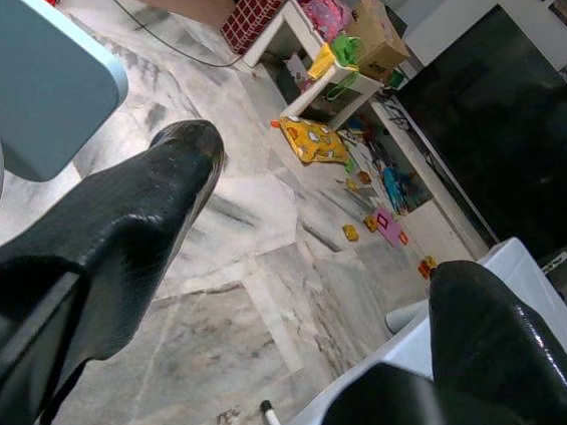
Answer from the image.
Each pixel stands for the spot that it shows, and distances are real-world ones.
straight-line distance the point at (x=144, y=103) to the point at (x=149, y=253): 132.4 cm
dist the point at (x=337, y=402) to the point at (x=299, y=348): 119.2 cm
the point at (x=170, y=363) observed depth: 91.9 cm
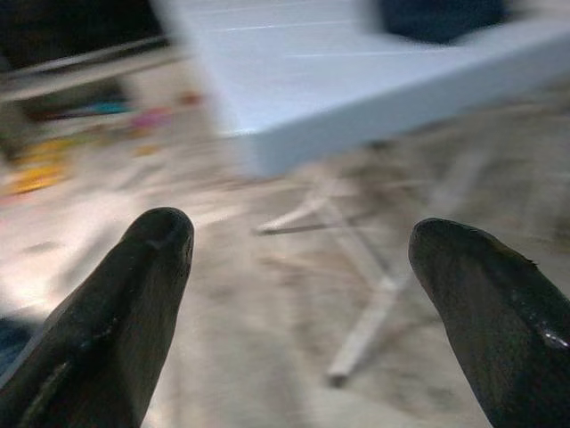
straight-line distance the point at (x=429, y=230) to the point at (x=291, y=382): 81.4 cm
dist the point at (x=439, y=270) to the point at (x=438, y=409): 81.8 cm
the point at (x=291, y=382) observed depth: 81.7 cm
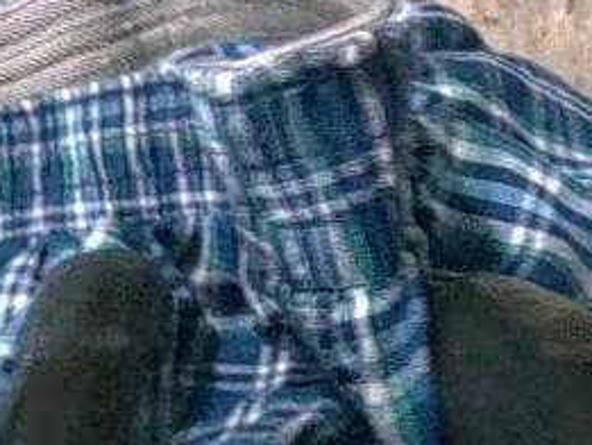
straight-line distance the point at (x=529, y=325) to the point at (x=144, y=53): 12.5 cm
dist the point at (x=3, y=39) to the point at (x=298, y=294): 12.5 cm
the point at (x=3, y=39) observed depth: 19.9 cm
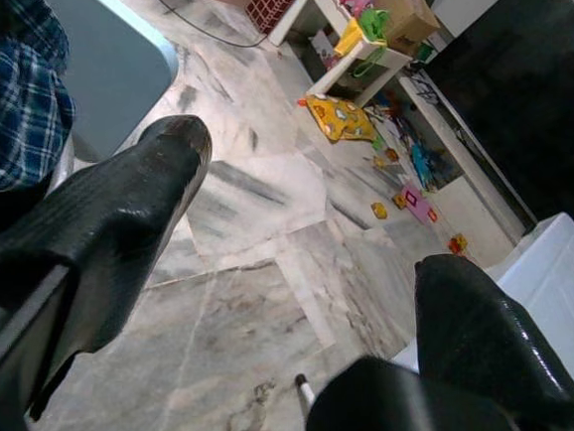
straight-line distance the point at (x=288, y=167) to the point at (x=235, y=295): 54.3 cm
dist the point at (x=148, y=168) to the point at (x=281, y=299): 106.3 cm
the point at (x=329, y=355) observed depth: 111.1 cm
